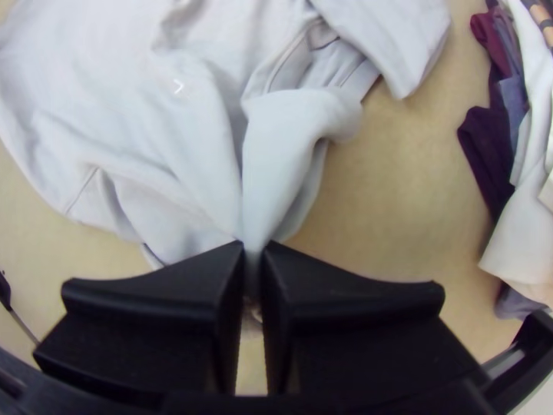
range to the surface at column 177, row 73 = 148 millimeters
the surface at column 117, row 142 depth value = 150 millimeters
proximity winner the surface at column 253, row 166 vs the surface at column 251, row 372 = the surface at column 253, row 166
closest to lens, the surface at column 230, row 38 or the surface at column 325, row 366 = the surface at column 325, row 366
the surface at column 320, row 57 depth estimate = 161 millimeters
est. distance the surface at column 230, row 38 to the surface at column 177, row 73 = 49 millimeters
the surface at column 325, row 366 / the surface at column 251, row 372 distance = 204 millimeters
